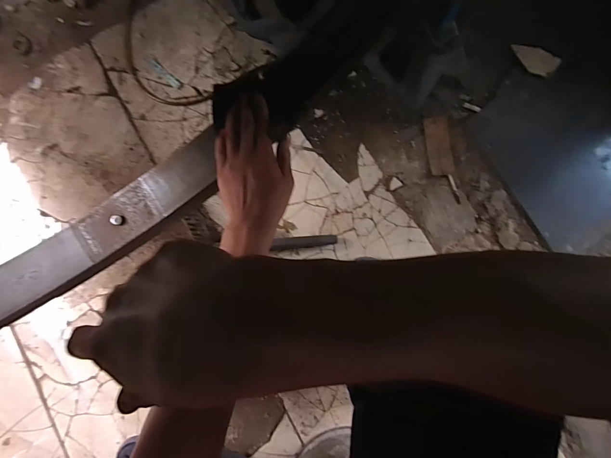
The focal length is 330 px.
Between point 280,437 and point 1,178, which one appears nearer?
point 280,437

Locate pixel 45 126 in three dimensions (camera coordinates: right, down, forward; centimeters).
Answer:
(-54.3, -21.4, 69.7)

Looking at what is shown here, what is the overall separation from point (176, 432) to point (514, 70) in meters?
0.815

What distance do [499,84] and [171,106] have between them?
67.9cm

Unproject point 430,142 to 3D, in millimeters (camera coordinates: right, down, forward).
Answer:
(252, -175, 671)

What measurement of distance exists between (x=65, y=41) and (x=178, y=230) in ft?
1.581

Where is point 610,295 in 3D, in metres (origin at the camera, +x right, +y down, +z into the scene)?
(0.179, 0.039, 0.195)

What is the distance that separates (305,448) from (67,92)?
850 millimetres

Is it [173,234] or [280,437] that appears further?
[173,234]

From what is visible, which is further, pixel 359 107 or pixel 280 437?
pixel 359 107

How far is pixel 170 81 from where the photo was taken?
697 mm

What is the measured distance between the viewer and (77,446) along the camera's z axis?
0.632 m

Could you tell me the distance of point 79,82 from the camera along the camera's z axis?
2.302ft

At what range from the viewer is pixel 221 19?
2.274 ft

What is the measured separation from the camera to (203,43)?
691 mm

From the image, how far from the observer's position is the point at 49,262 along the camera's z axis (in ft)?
1.350

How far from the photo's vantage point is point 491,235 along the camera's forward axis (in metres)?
0.643

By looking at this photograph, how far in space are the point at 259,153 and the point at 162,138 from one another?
40.7 cm

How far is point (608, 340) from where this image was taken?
194 mm

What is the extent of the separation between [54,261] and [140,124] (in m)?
0.381

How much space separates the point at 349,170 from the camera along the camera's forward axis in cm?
68.5
